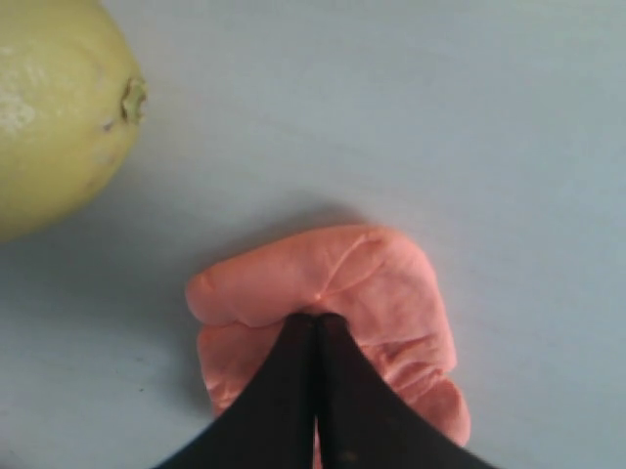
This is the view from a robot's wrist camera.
What's the depth to point 199,321?
=> Approximately 5.4 in.
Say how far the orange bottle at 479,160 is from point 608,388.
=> I'd need a view that shows the orange bottle, and this one doesn't.
Give a pixel on a lemon, and its distance along the optical axis in inches.
=> 54,106, 3.3 in
